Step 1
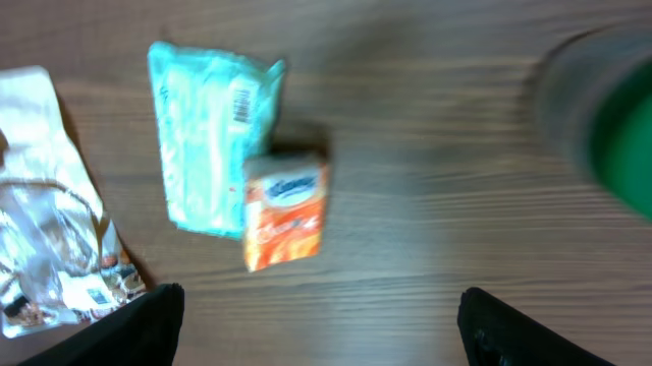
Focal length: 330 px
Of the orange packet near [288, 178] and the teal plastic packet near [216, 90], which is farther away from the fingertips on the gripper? The teal plastic packet
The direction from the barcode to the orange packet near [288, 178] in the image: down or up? Down
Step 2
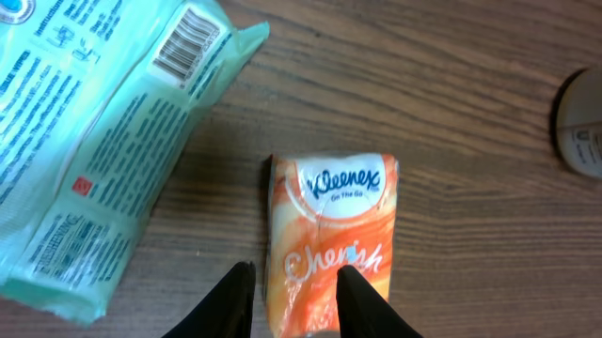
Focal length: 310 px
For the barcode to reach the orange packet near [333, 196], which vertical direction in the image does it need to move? Down
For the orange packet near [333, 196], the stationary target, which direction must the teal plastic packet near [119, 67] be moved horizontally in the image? Right
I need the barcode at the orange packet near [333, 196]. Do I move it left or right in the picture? Right
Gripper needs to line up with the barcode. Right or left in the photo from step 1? Left
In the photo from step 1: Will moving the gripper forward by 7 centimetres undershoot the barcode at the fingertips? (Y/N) Y
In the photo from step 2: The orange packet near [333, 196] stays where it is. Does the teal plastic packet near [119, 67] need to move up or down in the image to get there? Down
